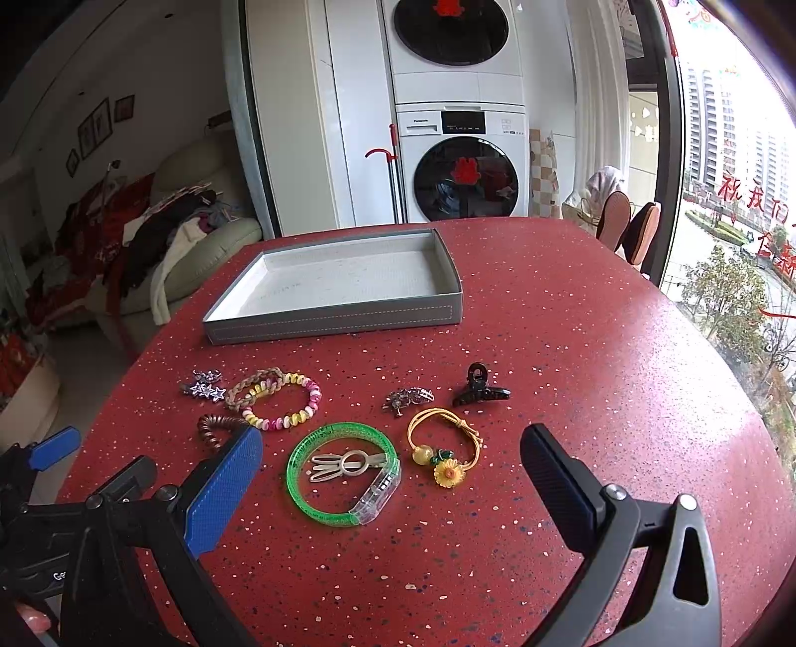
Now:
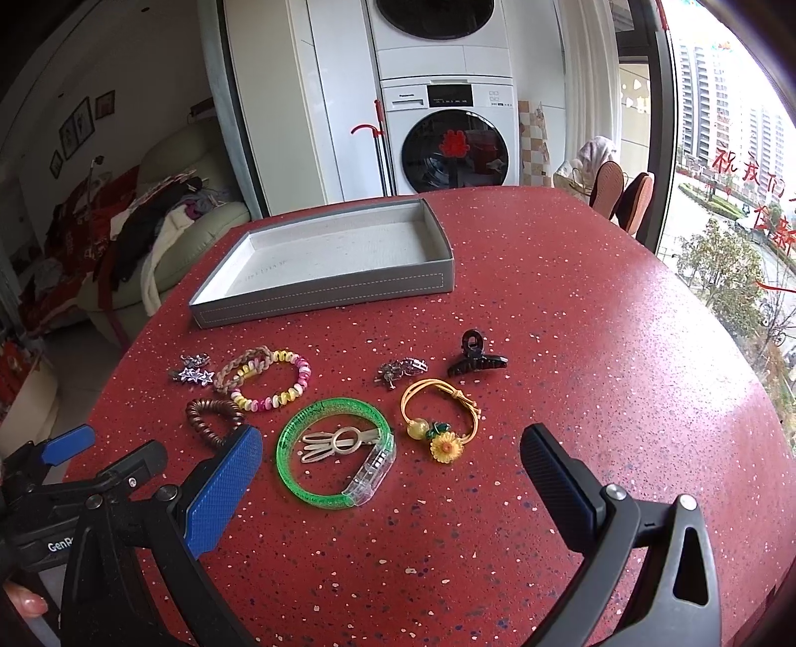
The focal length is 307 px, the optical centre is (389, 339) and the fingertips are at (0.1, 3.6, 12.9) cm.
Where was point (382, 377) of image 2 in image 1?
[390, 404]
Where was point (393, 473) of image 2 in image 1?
[397, 496]
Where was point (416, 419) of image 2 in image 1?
[421, 445]
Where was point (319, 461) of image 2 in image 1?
[327, 481]
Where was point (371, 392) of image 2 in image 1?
[379, 419]
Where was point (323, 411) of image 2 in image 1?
[332, 434]
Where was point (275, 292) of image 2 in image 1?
[289, 315]
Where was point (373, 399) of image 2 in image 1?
[380, 425]
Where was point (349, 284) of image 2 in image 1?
[361, 312]
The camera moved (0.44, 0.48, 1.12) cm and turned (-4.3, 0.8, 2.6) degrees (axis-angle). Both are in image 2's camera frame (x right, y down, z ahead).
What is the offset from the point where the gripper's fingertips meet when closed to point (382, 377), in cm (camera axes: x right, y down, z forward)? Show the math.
Same point in image 1: (390, 404)
Lens distortion: small
Corrected for the turn = (390, 404) rotated by (4.3, -0.8, -2.6) degrees = (388, 380)
Parallax in x = 388 - 382 = 6 px, too small to triangulate
Depth ~ 22.8 cm
Right of the camera = (x - centre x) * depth / focal length = (382 - 389) * 22.8 / 307 = -0.5 cm
Down from the camera = (y - centre y) * depth / focal length = (377 - 339) * 22.8 / 307 = 2.8 cm
From the fingertips = (right, down, depth) - fingertips = (-0.5, 2.8, 22.8) - (0.1, 3.6, 12.9) = (-0.6, -0.8, 9.9) cm
Between the fingers? no
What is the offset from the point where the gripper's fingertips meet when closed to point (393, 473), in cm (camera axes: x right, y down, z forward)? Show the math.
Same point in image 1: (397, 496)
Lens distortion: small
Corrected for the turn = (397, 496) rotated by (4.3, -0.8, -2.6) degrees = (399, 468)
Parallax in x = 399 - 393 = 6 px, too small to triangulate
Depth ~ 17.0 cm
Right of the camera ~ 0.2 cm
Down from the camera ~ 8.0 cm
From the fingertips = (right, down, depth) - fingertips = (0.2, 8.0, 17.0) - (0.1, 3.6, 12.9) = (0.1, 4.4, 4.1) cm
Between the fingers? no
